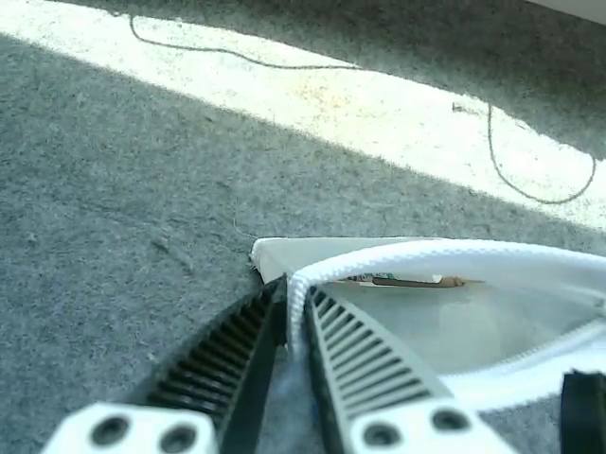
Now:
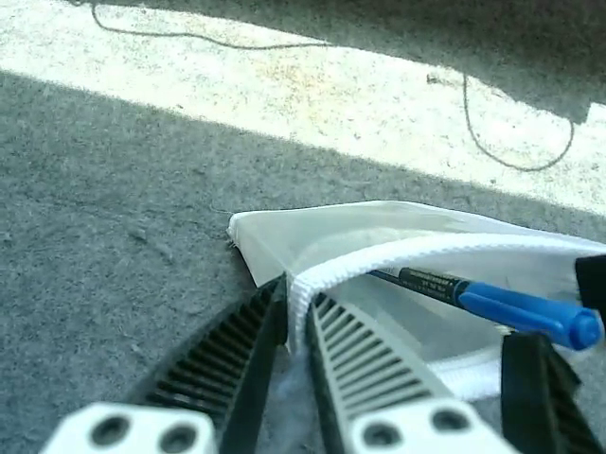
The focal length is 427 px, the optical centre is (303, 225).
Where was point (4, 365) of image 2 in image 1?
[19, 365]
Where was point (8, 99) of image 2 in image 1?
[42, 103]
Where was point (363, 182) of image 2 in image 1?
[384, 204]
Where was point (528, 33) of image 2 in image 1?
[554, 68]
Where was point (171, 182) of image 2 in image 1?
[196, 193]
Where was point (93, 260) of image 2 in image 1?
[114, 266]
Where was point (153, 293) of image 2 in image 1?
[172, 303]
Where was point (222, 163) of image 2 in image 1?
[247, 177]
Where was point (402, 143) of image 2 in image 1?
[425, 168]
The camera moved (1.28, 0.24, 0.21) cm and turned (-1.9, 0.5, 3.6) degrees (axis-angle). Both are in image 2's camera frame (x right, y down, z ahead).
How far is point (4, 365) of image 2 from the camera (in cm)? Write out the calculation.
In image 1: (19, 365)
Lens distortion: small
With the camera's turn undone = (19, 365) rotated by (1.9, -0.5, -3.6) degrees = (26, 368)
Parallax in x = 26 − 4 = 22 px
Pixels from centre = 26 − 303 = -277 px
Depth = (focal length × move right − pixels from centre × move ahead) ÷ parallax = (427 × 1.28 − (-277) × 0.21) ÷ 22 = (546.56 − (-58.17)) ÷ 22 = 604.73 ÷ 22 = 27.5 cm
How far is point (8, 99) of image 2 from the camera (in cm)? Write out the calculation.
In image 1: (42, 103)
Lens distortion: small
With the camera's turn undone = (42, 103) rotated by (1.9, -0.5, -3.6) degrees = (27, 104)
Parallax in x = 27 − 8 = 19 px
Pixels from centre = 27 − 303 = -276 px
Depth = (focal length × move right − pixels from centre × move ahead) ÷ parallax = (427 × 1.28 − (-276) × 0.21) ÷ 19 = (546.56 − (-57.96)) ÷ 19 = 604.52 ÷ 19 = 31.8 cm
